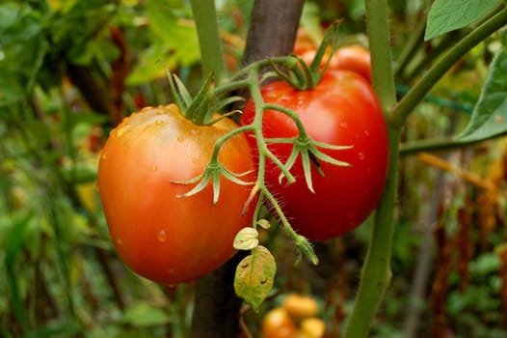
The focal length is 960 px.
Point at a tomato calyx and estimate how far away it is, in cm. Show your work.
Pixel: (306, 150)
Edges: (265, 104), (324, 175)
Size in pixels = √((324 − 265)² + (175 − 104)²) = 92 px
Actual size ≈ 3.8 cm
Distance from the camera = focal length × actual size ÷ size in pixels = 960 × 3.8 ÷ 92 = 39.7 cm
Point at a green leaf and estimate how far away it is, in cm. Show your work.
Pixel: (255, 276)
Edges: (249, 303), (263, 246)
Size in pixels = √((263 − 249)² + (303 − 246)²) = 59 px
Actual size ≈ 2.3 cm
Distance from the camera = focal length × actual size ÷ size in pixels = 960 × 2.3 ÷ 59 = 37.4 cm
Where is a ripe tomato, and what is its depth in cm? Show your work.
Pixel: (156, 203)
Edges: (158, 108), (183, 280)
Size in pixels = √((183 − 158)² + (280 − 108)²) = 174 px
Actual size ≈ 7.5 cm
Distance from the camera = focal length × actual size ÷ size in pixels = 960 × 7.5 ÷ 174 = 41.4 cm
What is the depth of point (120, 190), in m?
0.415
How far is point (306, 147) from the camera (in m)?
0.399
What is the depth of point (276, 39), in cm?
49.2
